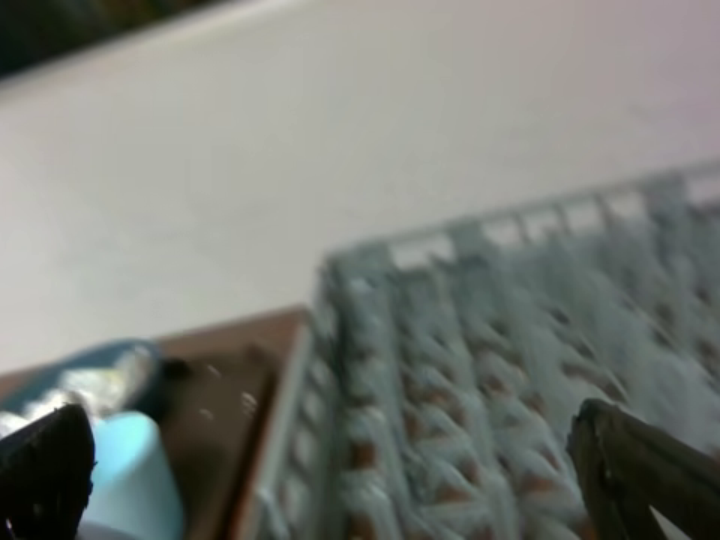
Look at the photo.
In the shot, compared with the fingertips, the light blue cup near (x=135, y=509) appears lower.
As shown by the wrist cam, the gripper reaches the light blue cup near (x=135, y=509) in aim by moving down.
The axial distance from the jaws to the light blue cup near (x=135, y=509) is 5.8 in.
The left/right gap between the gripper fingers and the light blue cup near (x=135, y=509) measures 4.8 in to the left.
